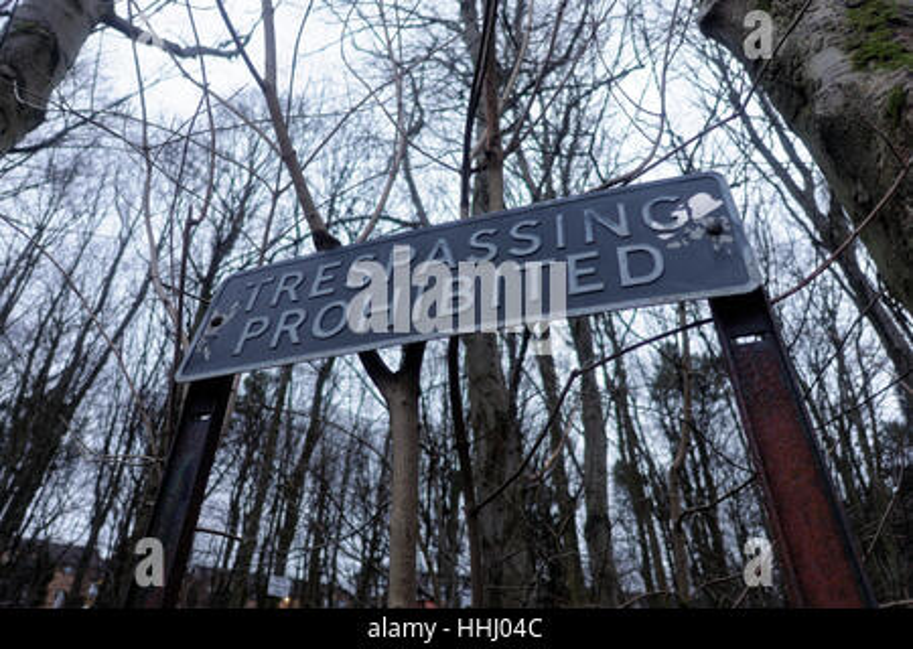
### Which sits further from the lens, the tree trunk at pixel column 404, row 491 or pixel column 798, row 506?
Looks like the tree trunk at pixel column 404, row 491.

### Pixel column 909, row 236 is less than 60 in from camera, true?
No

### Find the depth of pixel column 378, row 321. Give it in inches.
Maybe 81 in.

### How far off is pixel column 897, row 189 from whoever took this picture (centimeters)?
Close to 226 cm.

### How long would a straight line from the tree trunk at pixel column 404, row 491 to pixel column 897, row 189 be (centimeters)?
That's roughly 213 cm.

